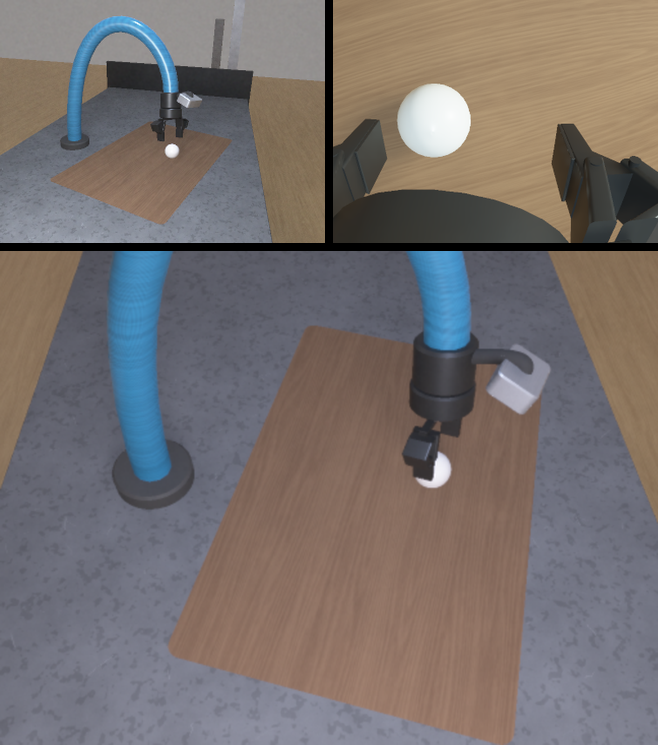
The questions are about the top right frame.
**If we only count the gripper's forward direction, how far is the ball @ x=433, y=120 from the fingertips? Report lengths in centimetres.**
2.2 centimetres

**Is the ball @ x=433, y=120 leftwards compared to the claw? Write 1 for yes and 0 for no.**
1

